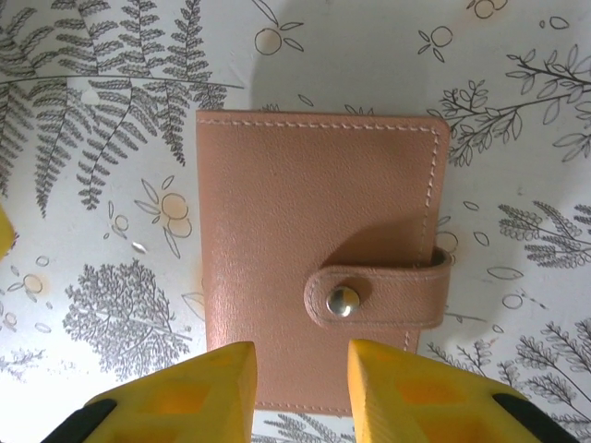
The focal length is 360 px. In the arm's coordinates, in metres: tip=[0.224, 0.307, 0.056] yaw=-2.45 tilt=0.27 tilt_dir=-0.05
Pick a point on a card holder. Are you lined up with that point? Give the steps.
Card holder: pixel (319, 203)
Going straight down, the gripper lands at: (313, 322)
Error right in the picture ≈ 0.002 m
Error up in the picture ≈ 0.036 m
Picture right, in the arm's axes = (cos(yaw), sin(yaw)) = (cos(-2.45), sin(-2.45)) = (-0.770, -0.638)
Picture up, in the arm's axes = (-sin(yaw), cos(yaw)) = (0.638, -0.770)
Move = error right × picture right + error up × picture up = 0.002 × (-0.770, -0.638) + 0.036 × (0.638, -0.770) = (0.021, -0.029) m
Target = tip + move = (0.224, 0.307) + (0.021, -0.029) = (0.245, 0.278) m
Distance to move = √(0.021² + (-0.029)²) = 0.036 m
Lined up (within 0.02 m)? 0.036 ≥ 0.02, so no
